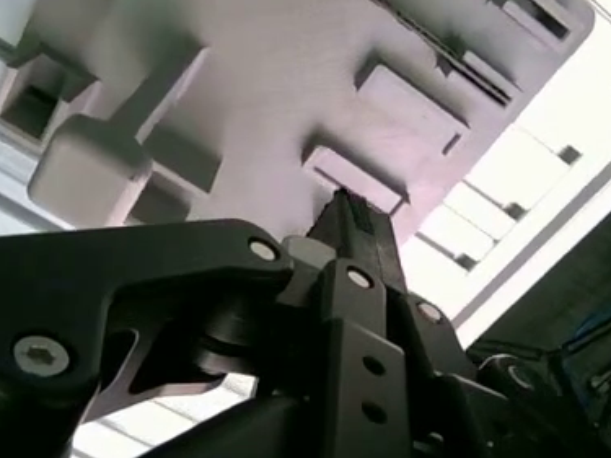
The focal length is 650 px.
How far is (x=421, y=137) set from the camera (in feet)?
1.065

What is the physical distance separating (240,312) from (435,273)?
274mm

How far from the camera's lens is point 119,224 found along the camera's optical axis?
20.1 cm

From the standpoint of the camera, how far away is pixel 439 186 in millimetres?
338

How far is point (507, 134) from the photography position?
33.1 centimetres

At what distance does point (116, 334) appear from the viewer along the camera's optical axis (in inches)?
3.81

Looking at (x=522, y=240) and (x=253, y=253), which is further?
(x=522, y=240)

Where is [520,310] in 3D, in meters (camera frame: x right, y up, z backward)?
(0.437, -0.166, -1.301)

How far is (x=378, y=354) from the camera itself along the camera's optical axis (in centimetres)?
9.9

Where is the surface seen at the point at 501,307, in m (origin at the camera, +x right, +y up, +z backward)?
(0.116, -0.047, -0.381)

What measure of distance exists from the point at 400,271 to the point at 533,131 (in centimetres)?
21.8

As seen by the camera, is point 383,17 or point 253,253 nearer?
point 253,253

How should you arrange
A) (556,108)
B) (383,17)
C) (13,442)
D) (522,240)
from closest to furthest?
(13,442), (383,17), (556,108), (522,240)

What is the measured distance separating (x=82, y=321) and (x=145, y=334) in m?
0.021

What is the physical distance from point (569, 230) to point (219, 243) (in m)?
0.290

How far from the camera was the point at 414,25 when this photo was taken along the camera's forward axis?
30.0 cm

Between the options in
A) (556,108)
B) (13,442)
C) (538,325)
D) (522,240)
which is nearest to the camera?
(13,442)

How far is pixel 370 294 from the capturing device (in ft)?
0.398

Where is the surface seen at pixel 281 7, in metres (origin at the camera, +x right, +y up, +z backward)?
(-0.011, 0.100, -0.300)

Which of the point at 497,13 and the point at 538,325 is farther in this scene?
the point at 538,325

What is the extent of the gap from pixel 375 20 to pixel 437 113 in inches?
2.02

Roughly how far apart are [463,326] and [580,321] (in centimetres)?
104.4

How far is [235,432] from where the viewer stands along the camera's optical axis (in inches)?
3.14
